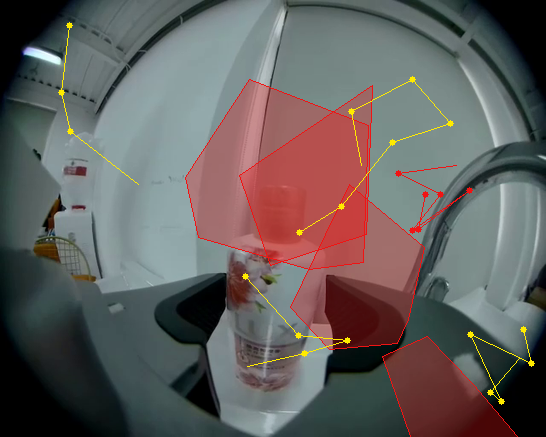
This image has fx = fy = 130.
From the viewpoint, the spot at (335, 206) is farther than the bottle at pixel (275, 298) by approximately twenty-one centimetres.
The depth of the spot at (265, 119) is twenty-nine centimetres.
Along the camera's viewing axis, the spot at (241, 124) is twenty-four centimetres out.
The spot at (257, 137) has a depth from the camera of twenty-nine centimetres.
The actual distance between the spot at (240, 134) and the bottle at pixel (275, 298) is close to thirty centimetres.
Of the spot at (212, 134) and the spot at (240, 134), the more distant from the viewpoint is the spot at (240, 134).
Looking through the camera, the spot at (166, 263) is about nineteen centimetres away.
